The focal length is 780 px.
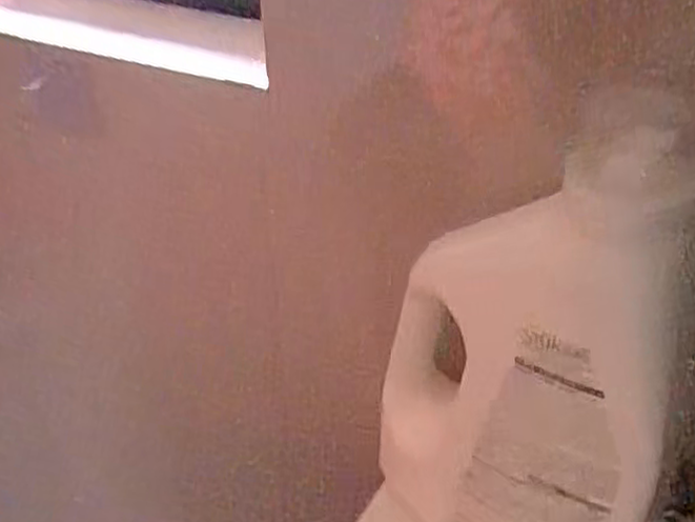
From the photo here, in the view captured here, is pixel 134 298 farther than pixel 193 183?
Yes

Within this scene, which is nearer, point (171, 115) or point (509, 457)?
point (509, 457)

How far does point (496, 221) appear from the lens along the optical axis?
40.6cm

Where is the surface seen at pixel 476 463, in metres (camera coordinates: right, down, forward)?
(0.074, 0.115, 0.441)

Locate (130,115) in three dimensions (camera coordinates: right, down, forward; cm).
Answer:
(-16.6, -11.3, 61.9)

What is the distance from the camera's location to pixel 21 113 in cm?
66.9

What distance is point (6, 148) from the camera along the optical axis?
0.696 meters

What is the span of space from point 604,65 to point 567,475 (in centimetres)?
21.6

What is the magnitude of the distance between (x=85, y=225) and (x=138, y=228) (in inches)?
2.01

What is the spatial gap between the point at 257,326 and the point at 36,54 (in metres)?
0.297

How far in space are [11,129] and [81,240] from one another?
11.2cm

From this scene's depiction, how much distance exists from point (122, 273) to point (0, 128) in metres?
0.160

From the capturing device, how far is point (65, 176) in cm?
69.1

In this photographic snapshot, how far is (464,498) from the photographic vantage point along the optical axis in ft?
1.506

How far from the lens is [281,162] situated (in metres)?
0.591

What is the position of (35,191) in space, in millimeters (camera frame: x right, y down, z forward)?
(-272, -61, 709)

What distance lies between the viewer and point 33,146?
68.5 centimetres

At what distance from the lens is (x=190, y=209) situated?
67.2 centimetres

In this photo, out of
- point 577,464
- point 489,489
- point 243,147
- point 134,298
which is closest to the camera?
point 577,464

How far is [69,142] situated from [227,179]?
0.474 feet

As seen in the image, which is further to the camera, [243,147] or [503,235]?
[243,147]

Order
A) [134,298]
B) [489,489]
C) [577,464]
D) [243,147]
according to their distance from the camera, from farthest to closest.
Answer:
[134,298] → [243,147] → [489,489] → [577,464]

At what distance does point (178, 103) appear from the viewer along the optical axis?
0.584 metres
